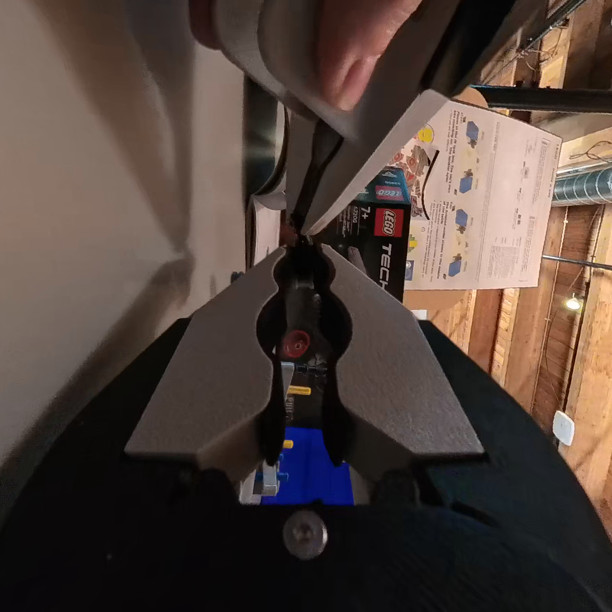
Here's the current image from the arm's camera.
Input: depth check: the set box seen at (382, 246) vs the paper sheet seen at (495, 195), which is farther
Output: paper sheet
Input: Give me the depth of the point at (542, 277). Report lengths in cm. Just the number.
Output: 429.7
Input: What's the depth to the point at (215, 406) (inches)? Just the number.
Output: 2.9
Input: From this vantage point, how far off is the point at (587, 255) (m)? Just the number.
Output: 3.807
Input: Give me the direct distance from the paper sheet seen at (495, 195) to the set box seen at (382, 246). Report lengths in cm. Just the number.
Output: 33.2
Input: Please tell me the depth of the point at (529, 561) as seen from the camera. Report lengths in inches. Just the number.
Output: 2.0
